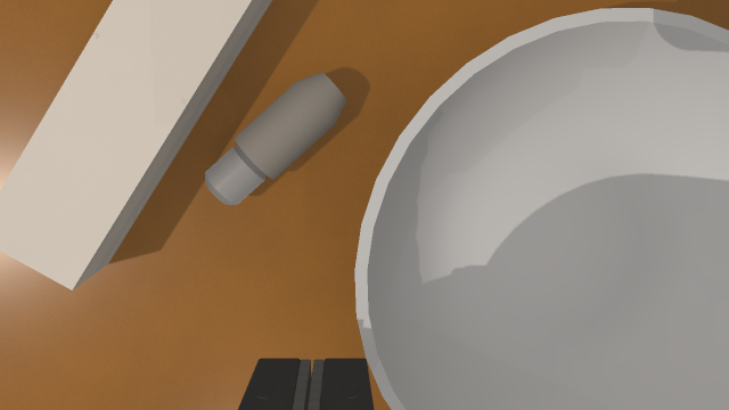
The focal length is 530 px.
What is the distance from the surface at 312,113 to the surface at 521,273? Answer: 7.9 cm
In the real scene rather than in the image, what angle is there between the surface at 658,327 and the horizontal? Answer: 29°
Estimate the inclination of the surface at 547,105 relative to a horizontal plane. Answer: 38°
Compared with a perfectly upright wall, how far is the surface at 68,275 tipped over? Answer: 90°
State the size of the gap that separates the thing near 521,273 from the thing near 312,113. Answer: 2.2 cm
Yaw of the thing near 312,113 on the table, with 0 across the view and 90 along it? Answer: 41°
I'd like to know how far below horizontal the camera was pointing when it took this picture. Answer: 79°
